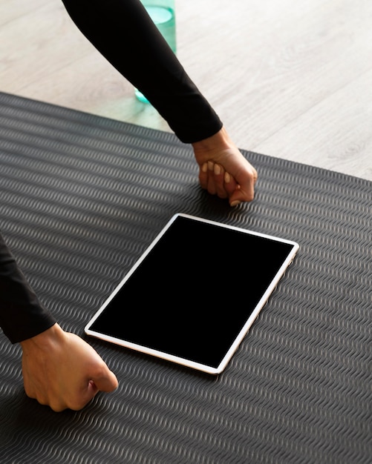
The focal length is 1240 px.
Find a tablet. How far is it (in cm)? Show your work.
Position in the image: (193, 292)
Endpoints: (104, 339), (289, 240)
Apparent span = sqrt((289 - 104)**2 + (339 - 240)**2) = 210 px
Actual span ~ 26.6 cm
Depth = focal length * actual span / apparent span = 1240 * 26.6 / 210 = 157.1 cm
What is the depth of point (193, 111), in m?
1.67
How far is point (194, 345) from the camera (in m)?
1.50
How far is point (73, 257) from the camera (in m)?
1.65
